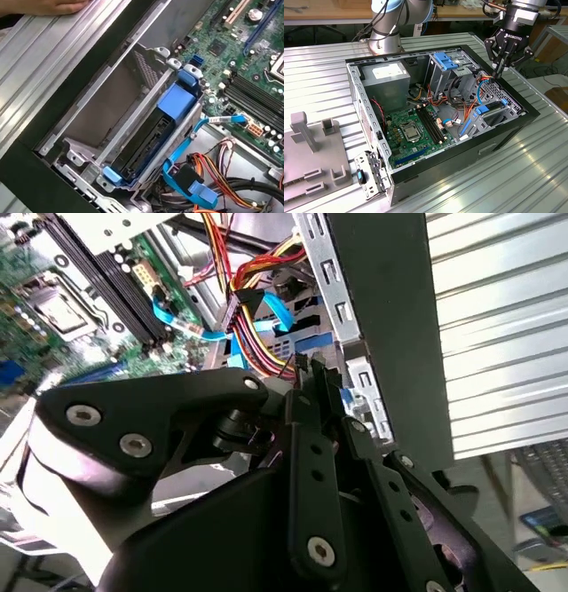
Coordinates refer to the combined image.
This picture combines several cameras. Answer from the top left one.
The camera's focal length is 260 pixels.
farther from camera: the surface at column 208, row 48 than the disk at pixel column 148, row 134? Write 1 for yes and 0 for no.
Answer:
1
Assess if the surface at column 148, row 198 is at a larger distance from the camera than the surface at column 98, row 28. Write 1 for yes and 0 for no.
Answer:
0
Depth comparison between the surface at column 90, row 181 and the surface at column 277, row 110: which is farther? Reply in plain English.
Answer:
The surface at column 277, row 110, by depth.
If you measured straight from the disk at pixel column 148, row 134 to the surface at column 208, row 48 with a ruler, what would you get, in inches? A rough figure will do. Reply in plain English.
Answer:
That's roughly 9 in.
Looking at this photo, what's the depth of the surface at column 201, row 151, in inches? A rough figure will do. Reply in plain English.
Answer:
The camera is 14 in from the surface at column 201, row 151.
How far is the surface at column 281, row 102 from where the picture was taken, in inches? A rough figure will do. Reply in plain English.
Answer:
13 in.
